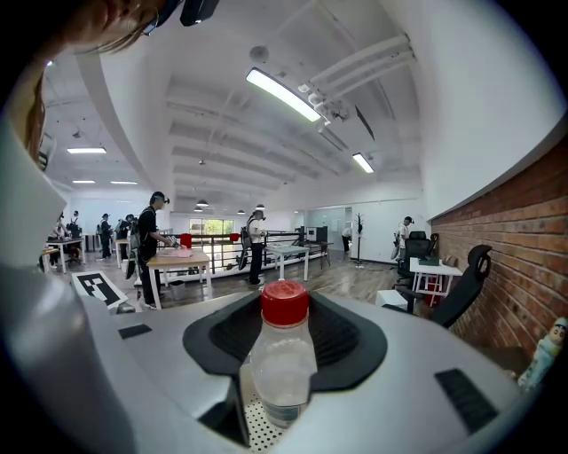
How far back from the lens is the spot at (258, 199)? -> 6575mm
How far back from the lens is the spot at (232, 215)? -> 6272mm
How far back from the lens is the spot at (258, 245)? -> 2556mm
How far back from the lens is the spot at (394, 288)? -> 2113mm
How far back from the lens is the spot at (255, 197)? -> 6560mm
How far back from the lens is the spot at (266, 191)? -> 6582mm
